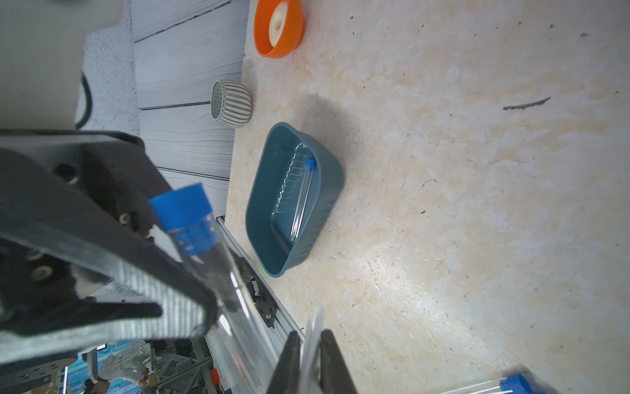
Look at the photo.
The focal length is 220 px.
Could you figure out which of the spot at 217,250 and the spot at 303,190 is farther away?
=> The spot at 303,190.
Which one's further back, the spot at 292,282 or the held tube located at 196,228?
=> The spot at 292,282.
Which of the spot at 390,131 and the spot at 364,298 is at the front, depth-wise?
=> The spot at 390,131.
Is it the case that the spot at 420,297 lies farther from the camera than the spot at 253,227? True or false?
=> False.
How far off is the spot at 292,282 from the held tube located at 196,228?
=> Approximately 43 cm.
